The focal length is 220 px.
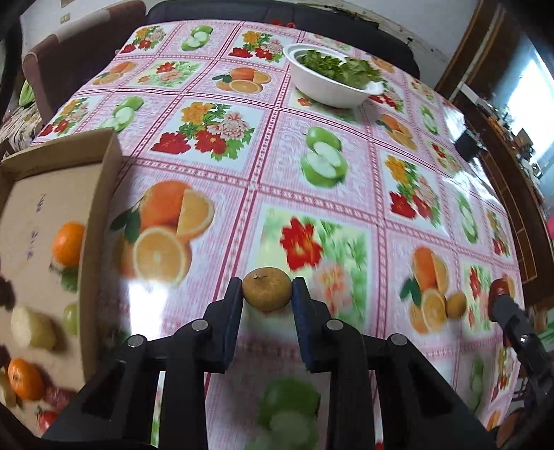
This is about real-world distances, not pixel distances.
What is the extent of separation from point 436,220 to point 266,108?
247 millimetres

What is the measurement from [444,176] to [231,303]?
35.1 centimetres

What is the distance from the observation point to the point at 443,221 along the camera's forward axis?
214 millimetres

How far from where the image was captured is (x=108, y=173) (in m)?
0.131

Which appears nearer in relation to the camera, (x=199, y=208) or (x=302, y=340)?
(x=302, y=340)

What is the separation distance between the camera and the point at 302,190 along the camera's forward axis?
0.187 meters

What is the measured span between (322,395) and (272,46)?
478 mm

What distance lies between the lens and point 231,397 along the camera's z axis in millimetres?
103

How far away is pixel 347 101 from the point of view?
24.0cm

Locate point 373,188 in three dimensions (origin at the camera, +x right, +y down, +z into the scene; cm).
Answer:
(10.1, -3.8, 20.7)

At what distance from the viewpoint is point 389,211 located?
0.199m

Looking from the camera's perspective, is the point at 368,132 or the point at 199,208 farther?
the point at 368,132

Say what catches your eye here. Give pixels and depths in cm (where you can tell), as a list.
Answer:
- fruit-print tablecloth [263, 163]: 19.3 cm
- loose yellow-brown fruit [457, 305]
- shallow cardboard box [108, 166]: 13.0 cm
- small yellow-brown round fruit [267, 288]: 10.6 cm
- pale pear-like fruit [34, 328]

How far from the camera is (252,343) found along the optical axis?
0.124m

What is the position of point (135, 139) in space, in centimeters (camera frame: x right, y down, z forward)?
(-14.7, -9.2, 18.0)

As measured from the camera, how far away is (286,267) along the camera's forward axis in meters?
0.153

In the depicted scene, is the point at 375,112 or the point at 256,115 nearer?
the point at 256,115

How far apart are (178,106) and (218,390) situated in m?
0.281
